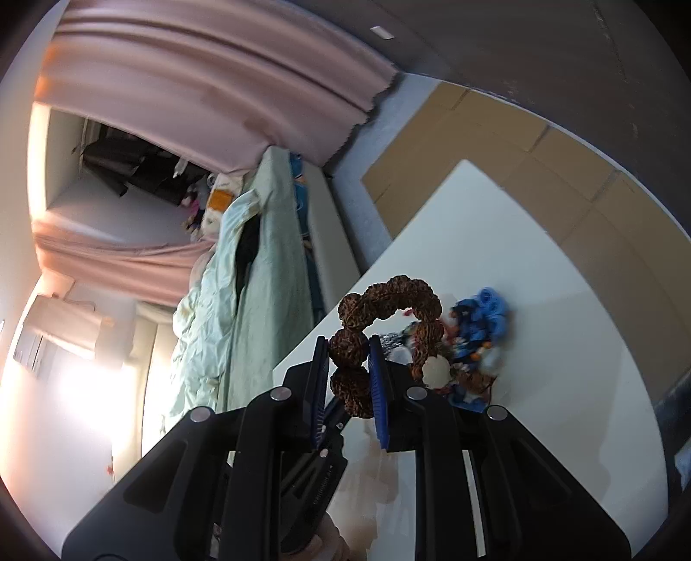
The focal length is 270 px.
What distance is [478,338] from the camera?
0.481ft

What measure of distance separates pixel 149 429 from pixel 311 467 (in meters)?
2.370

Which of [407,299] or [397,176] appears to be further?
[397,176]

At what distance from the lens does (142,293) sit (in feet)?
6.529

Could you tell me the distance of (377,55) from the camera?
1109mm

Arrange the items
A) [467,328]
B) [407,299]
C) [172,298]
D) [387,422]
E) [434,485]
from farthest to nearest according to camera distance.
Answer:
1. [172,298]
2. [467,328]
3. [407,299]
4. [387,422]
5. [434,485]

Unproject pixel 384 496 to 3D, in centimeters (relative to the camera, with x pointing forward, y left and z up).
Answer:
(18.4, -3.6, -20.6)

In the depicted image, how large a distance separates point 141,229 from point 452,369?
102.02 inches

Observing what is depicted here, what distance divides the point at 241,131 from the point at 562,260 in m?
1.597

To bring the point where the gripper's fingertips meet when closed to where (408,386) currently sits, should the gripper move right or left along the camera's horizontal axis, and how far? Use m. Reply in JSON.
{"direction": "right", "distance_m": 0.020}

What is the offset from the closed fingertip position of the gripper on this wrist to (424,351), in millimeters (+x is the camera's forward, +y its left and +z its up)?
(8, -42, -4)

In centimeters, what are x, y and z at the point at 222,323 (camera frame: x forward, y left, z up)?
(80.8, 41.2, -15.3)

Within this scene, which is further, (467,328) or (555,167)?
(555,167)

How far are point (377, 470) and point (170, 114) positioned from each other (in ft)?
5.668

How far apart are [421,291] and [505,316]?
0.239 ft

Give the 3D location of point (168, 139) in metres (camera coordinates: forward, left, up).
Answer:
(1.100, 1.000, 0.774)

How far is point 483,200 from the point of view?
19.4cm

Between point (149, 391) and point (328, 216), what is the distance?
212.9cm

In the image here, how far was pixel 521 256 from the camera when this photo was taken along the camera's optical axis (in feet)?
0.513

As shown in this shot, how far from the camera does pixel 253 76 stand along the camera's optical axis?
1.076 m

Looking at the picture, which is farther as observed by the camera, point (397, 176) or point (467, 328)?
point (397, 176)

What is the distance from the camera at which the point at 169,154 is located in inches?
77.22

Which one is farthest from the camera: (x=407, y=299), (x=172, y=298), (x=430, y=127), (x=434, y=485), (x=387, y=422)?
(x=172, y=298)

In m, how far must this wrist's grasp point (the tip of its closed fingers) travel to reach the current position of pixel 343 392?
0.022

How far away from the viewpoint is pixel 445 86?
36.46 inches

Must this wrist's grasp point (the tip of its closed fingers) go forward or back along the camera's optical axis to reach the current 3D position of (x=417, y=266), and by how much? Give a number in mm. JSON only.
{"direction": "forward", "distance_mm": 114}

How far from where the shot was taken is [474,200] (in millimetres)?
202
